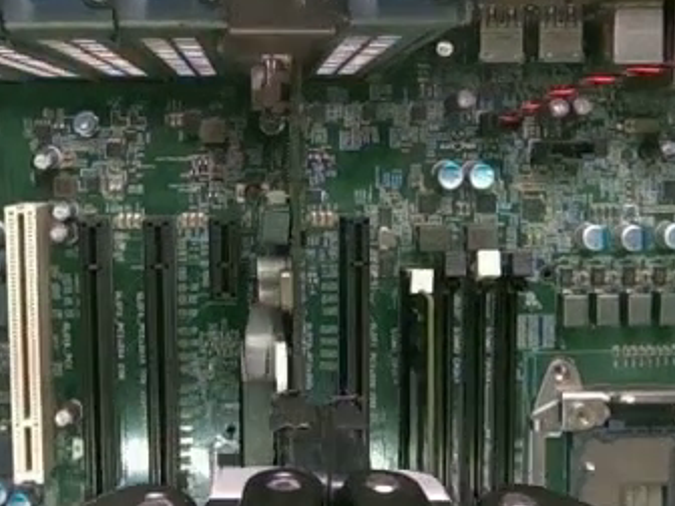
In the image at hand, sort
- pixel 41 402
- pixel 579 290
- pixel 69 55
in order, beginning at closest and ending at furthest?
pixel 69 55
pixel 41 402
pixel 579 290

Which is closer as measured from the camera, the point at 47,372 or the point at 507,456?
the point at 47,372

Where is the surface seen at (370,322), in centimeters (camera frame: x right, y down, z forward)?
(1.0, 2.2, 25.5)

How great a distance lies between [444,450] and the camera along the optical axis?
0.868ft

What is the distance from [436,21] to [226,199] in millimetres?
123

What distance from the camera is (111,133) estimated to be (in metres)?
0.244

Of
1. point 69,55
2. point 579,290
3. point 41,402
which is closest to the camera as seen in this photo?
point 69,55

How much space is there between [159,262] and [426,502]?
15.9 cm

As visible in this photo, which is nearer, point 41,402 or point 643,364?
point 41,402

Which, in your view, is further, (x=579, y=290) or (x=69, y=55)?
(x=579, y=290)

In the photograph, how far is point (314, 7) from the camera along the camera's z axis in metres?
0.138

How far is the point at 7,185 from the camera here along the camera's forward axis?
242 mm

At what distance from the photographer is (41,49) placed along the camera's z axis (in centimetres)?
16.2

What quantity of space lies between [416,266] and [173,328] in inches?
3.16

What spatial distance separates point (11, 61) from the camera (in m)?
0.182

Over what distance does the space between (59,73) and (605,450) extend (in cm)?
20.9

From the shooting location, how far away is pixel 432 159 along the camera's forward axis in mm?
254

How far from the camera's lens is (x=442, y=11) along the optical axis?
0.464 feet

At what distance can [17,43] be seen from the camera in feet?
0.490

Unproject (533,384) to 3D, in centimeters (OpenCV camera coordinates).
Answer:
(6.3, 4.2, 26.7)

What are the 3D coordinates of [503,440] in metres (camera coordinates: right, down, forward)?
(0.053, 0.060, 0.267)

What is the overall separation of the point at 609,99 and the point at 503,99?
0.034 meters

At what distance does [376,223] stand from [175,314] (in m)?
0.070
